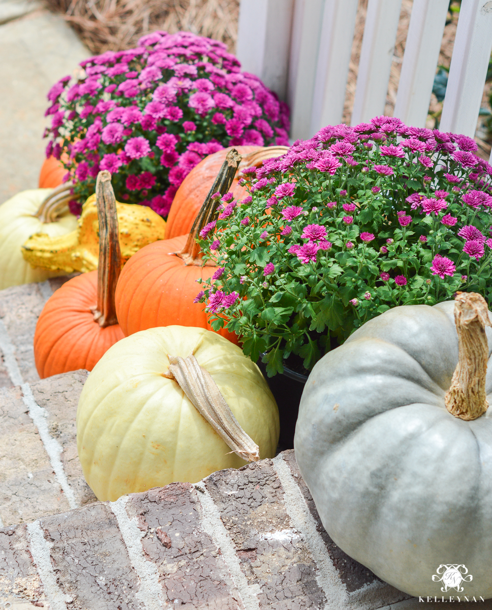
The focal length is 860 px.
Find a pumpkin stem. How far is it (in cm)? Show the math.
Position in the image: (107, 251)
Edge pixels: (105, 169), (107, 325)
Span in the image = √((107 − 105)² + (325 − 169)²) = 156 px
Actual span ≈ 18.5 cm
Depth = focal length × actual span ÷ span in the image = 860 × 18.5 ÷ 156 = 102.0 cm
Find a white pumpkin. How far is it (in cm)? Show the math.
Position in the image: (164, 415)
Edge pixels: (76, 443), (263, 379)
Span in the image = √((263 − 76)² + (443 − 379)²) = 198 px
Actual span ≈ 18.7 cm
Depth = focal length × actual span ÷ span in the image = 860 × 18.7 ÷ 198 = 81.2 cm
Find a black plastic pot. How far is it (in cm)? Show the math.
Position in the image: (286, 400)
Edge pixels: (284, 364), (290, 448)
Span in the image = √((290 − 284)² + (448 − 364)²) = 84 px
Actual span ≈ 8.7 cm
Depth = focal length × actual span ÷ span in the image = 860 × 8.7 ÷ 84 = 89.1 cm
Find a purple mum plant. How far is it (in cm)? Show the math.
Position in the image: (158, 116)
Edge pixels: (50, 141), (269, 90)
Span in the image = √((269 − 50)² + (141 − 90)²) = 225 px
Actual span ≈ 31.3 cm
Depth = focal length × actual span ÷ span in the image = 860 × 31.3 ÷ 225 = 119.6 cm
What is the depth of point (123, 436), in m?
0.804
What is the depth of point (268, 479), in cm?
77.5
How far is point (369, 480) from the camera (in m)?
0.682
